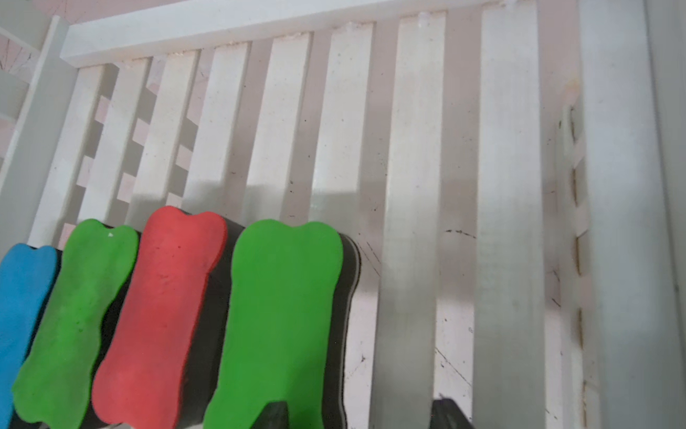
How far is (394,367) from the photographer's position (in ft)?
0.360

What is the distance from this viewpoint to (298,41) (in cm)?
15.9

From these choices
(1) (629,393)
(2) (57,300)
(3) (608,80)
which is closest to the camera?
(1) (629,393)

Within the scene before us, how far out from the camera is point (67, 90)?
0.204 m

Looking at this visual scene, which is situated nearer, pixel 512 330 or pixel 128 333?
pixel 512 330

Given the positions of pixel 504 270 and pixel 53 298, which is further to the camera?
pixel 53 298

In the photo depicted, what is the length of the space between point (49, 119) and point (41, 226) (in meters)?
0.055

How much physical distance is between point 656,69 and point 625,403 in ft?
0.304

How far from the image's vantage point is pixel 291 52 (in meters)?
0.159

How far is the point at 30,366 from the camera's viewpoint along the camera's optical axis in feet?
0.443

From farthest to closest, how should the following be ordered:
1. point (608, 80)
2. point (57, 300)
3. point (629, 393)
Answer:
point (57, 300) → point (608, 80) → point (629, 393)

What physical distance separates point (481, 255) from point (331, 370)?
0.056m

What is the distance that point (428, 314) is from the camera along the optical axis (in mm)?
110

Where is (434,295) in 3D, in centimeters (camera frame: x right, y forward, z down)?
(2.9, 11.1, 2.4)

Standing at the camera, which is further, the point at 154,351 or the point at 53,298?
the point at 53,298

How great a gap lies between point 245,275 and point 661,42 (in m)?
0.145

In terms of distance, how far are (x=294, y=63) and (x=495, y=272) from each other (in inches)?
4.53

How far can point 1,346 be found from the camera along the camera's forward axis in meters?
0.145

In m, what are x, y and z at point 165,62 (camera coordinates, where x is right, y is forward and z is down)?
(-0.093, 0.190, -0.074)

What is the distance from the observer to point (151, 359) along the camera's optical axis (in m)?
0.118

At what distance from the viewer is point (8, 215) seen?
179 millimetres

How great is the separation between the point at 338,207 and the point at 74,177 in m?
0.149

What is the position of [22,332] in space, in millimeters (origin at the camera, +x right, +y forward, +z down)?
(-126, 143, 44)
